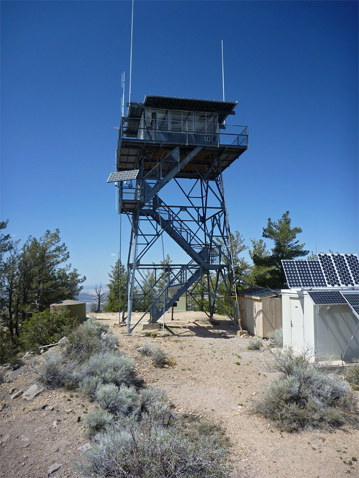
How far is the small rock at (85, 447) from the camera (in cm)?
627.7
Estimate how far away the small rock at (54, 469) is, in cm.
572.7
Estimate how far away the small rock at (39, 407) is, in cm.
803.1
